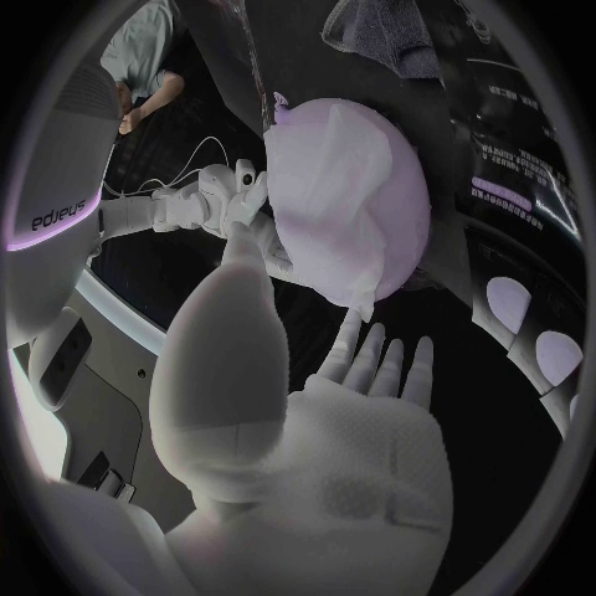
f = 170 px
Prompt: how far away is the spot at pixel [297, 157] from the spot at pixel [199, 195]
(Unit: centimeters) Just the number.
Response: 28

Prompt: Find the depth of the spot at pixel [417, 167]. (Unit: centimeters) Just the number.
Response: 10

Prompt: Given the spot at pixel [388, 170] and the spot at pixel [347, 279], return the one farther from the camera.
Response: spot at pixel [347, 279]

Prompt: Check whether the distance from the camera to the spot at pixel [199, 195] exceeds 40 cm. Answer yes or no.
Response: no

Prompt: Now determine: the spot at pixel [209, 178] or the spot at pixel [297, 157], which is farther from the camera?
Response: spot at pixel [209, 178]

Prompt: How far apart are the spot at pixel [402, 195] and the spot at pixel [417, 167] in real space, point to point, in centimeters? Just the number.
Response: 3

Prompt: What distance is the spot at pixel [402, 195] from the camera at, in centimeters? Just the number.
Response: 10

